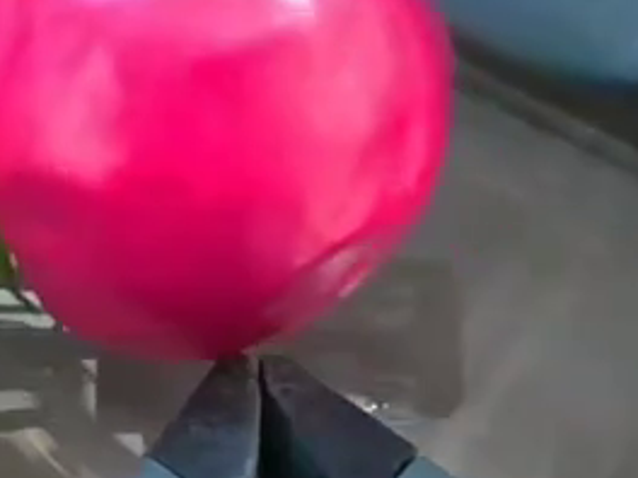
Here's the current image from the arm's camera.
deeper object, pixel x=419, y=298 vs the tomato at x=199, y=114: Pixel x=419, y=298.
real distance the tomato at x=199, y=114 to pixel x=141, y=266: 0.020 meters.
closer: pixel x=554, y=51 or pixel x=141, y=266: Pixel x=141, y=266.
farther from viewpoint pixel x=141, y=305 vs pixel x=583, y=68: Pixel x=583, y=68.
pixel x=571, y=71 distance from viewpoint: 0.156 meters.
